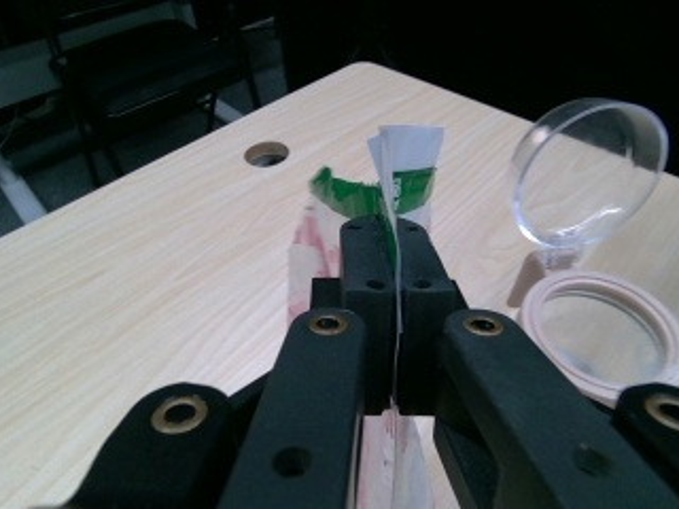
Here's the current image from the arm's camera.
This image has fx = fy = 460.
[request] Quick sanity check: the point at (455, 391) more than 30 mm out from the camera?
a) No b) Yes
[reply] b
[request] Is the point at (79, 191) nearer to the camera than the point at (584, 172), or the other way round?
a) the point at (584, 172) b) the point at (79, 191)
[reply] a
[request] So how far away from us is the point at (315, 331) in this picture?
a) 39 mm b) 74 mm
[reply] b
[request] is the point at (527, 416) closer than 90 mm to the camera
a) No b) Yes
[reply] b
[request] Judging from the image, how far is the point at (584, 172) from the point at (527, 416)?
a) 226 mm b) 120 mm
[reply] a
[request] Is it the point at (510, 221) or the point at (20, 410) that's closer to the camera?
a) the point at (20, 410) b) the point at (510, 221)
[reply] a
